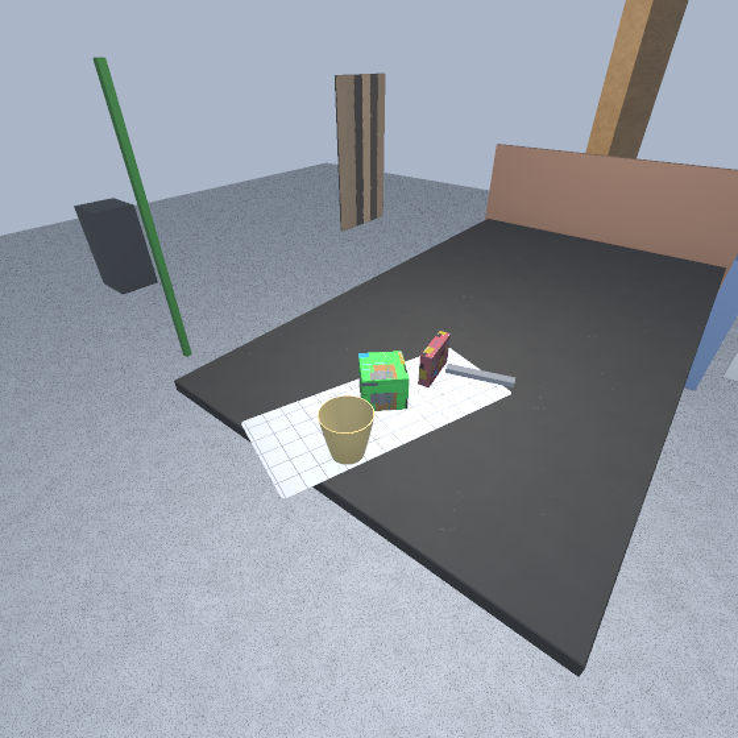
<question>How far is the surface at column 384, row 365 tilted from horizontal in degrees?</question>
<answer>0</answer>
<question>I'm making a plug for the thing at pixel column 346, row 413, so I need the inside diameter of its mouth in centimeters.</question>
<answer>9</answer>
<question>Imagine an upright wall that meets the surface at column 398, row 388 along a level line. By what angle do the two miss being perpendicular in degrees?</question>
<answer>90</answer>
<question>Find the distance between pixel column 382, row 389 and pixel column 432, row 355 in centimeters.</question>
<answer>14</answer>
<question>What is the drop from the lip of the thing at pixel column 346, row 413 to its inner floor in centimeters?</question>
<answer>9</answer>
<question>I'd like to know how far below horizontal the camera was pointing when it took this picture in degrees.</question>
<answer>36</answer>
